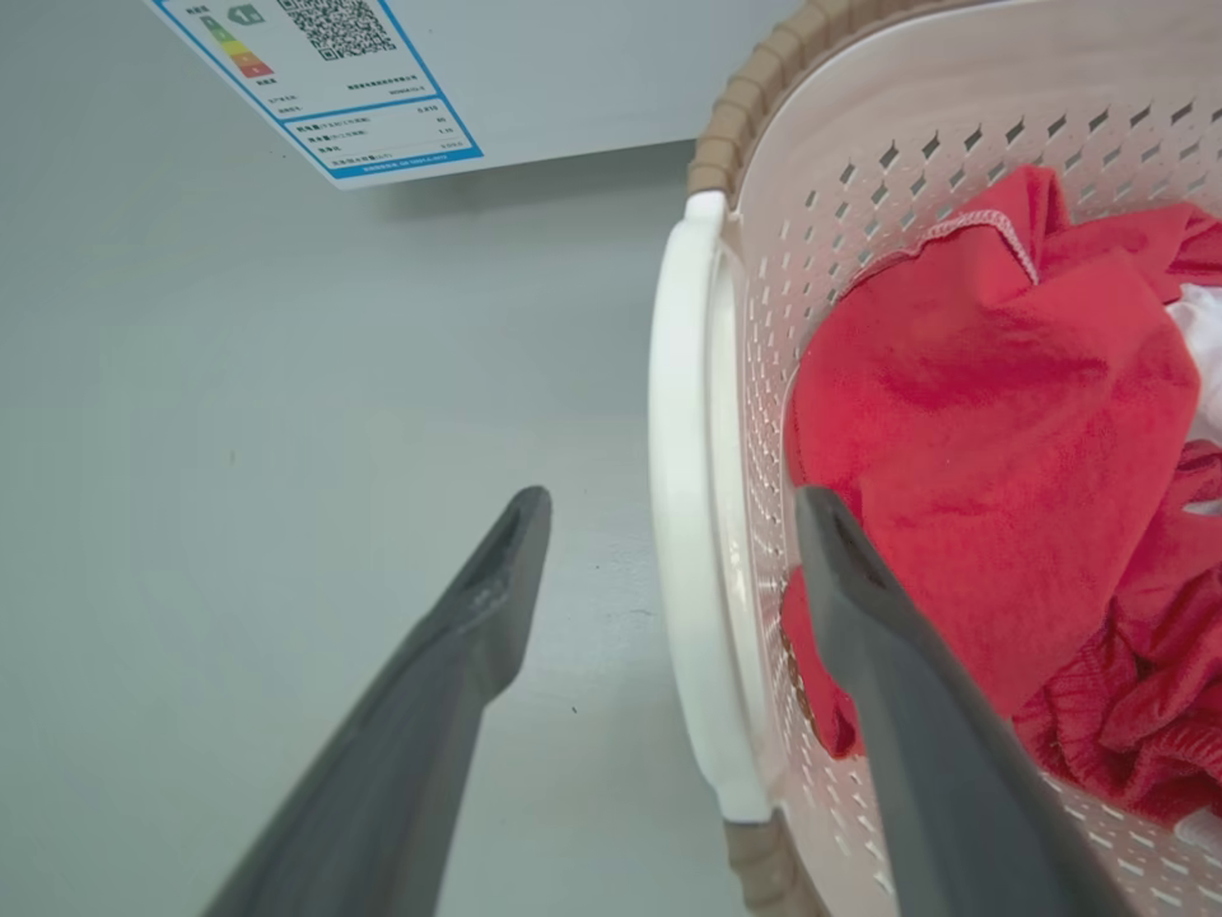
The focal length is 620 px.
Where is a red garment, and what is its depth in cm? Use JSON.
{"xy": [994, 403], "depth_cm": 18.1}
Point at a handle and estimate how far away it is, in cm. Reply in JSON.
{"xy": [411, 753], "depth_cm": 6.7}
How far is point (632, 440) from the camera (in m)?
0.295
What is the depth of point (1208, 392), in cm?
17.5
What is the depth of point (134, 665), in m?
0.298
